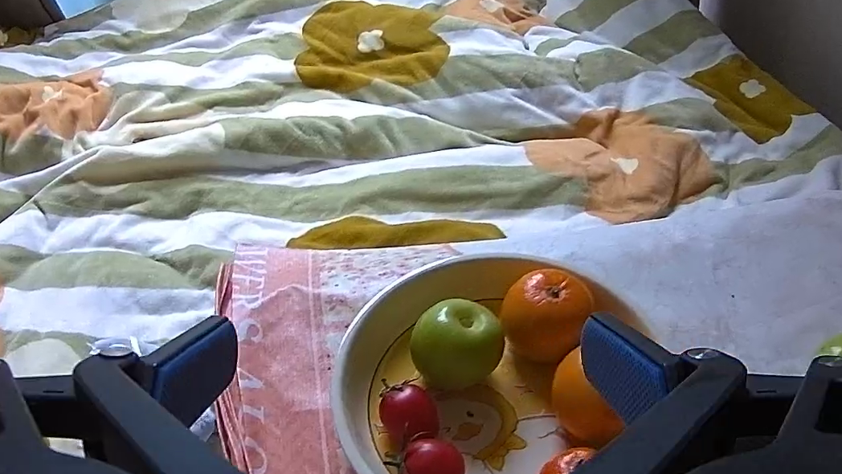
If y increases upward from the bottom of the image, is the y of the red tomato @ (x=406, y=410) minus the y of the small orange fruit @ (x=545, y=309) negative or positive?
negative
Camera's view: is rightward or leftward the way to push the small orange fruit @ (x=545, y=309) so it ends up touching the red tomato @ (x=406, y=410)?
leftward
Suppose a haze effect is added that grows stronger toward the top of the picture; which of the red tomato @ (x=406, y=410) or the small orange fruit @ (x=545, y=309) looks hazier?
the small orange fruit
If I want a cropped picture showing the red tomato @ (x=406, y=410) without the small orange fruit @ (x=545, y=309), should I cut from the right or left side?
right
